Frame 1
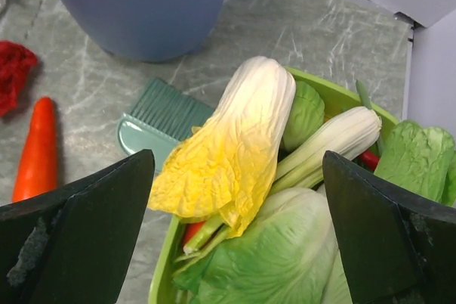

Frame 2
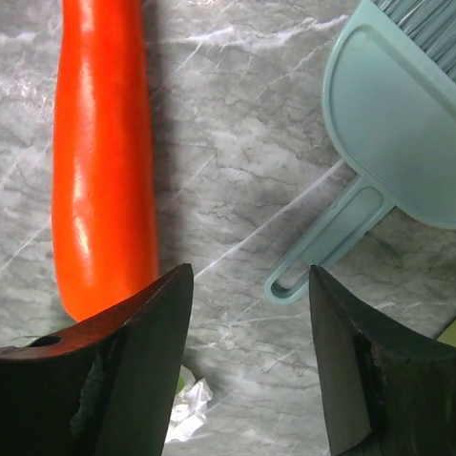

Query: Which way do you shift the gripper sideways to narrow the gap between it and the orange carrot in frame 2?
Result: left
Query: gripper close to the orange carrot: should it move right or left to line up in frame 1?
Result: left
